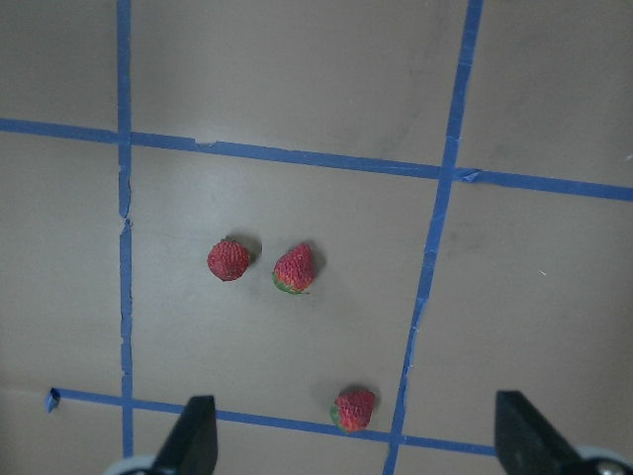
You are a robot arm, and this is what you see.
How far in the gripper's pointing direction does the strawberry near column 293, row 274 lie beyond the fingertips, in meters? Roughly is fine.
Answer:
about 0.18 meters
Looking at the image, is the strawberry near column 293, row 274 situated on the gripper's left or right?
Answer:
left
